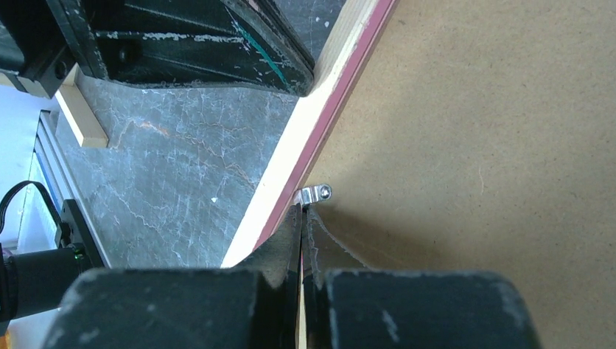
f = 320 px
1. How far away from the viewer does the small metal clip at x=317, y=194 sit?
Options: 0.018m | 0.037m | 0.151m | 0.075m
0.151m
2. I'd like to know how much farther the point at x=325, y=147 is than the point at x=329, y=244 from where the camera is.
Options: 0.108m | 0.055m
0.055m
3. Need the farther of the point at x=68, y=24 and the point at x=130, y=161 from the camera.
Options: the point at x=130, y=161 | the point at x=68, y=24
the point at x=130, y=161
